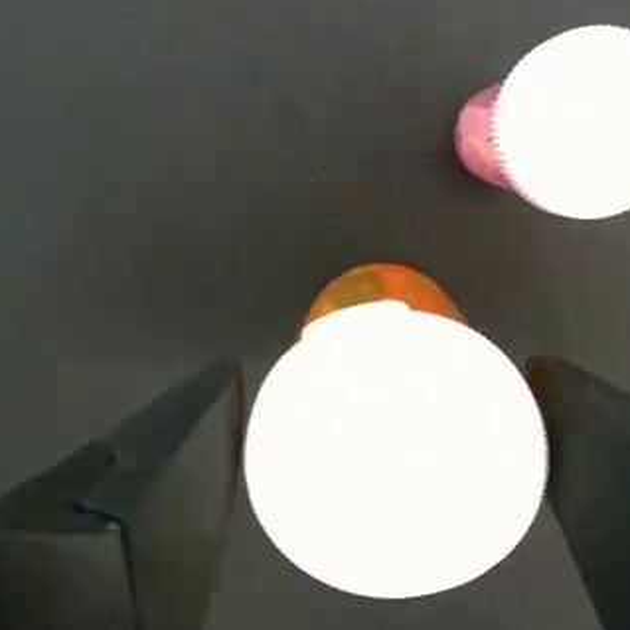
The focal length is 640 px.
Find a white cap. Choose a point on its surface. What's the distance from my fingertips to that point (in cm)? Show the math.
Where the fingertips would meet: at (401, 387), depth ~ 10.9 cm
White cap: at (593, 115), depth ~ 9.0 cm
Ahead = object depth - fingertip depth = 9.0 - 10.9 = -1.9 cm
Right of the fingertips ~ 2.5 cm
Down from the fingertips ~ -4.2 cm
Straight-line distance = sqrt(ahead**2 + right**2 + down**2) = sqrt((-1.9)**2 + 2.5**2 + (-4.2)**2) = 5.2 cm
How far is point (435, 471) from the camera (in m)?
0.090
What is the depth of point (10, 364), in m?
0.170
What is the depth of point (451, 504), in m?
0.091
